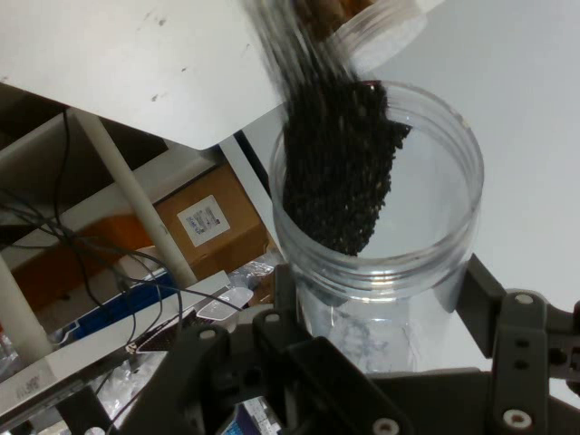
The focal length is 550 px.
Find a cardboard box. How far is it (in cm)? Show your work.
Pixel: (208, 222)
Edges: (190, 184), (239, 266)
Size in pixels = √((239 − 190)² + (266 − 184)²) = 96 px
Real size ≈ 23.8 cm
Distance = focal length × real size ÷ size in pixels = 550 × 23.8 ÷ 96 = 136.4 cm
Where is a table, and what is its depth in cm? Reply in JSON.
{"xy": [118, 73], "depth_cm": 44.7}
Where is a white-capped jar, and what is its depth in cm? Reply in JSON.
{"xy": [376, 23], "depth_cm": 30.4}
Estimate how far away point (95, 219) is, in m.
1.224
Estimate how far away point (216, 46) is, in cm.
50.0
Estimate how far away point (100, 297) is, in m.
1.255
